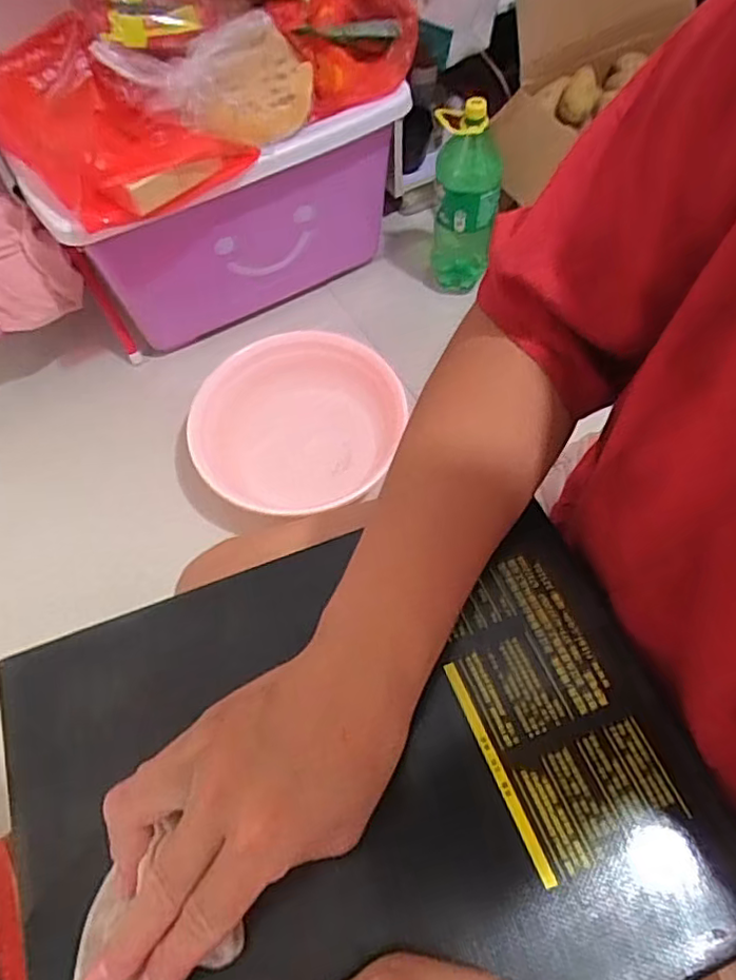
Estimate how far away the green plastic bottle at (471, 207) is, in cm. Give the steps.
Edge pixels: (470, 98), (464, 294)
Real size ≈ 32.3 cm
Size in pixels = √((470 − 464)² + (294 − 98)²) = 196 px
Focal length ≈ 640 px
Distance from the camera = focal length × real size / size in pixels = 640 × 32.3 / 196 = 105.5 cm
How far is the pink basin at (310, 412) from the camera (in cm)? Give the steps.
Edge pixels: (186, 423), (407, 423)
Real size ≈ 34.6 cm
Size in pixels = 407 − 186 = 221 px
Distance from the camera = focal length × real size / size in pixels = 640 × 34.6 / 221 = 100.2 cm
